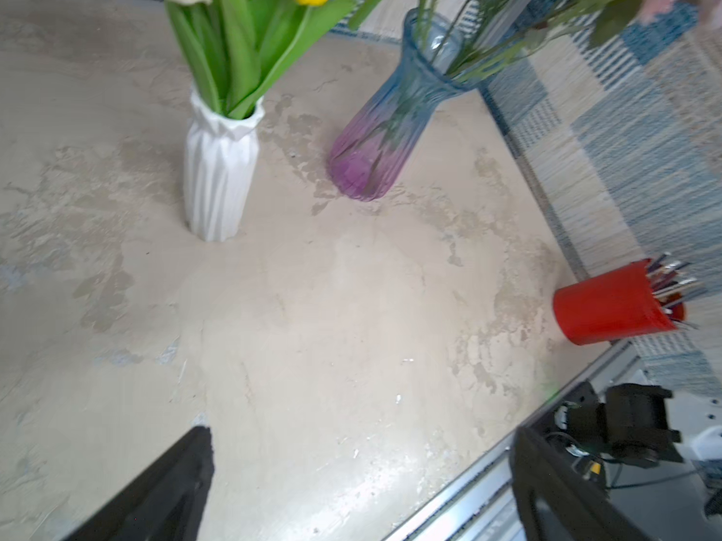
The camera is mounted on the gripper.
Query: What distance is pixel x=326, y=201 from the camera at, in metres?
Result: ~0.473 m
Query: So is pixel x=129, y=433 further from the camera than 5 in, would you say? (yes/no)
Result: Yes
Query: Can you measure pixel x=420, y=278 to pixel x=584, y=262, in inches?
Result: ~19.0 in
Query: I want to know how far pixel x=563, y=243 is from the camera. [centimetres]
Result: ~76.3 cm
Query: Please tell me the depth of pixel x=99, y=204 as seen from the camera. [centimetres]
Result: ~34.3 cm
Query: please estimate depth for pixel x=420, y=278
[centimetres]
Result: ~49.9 cm
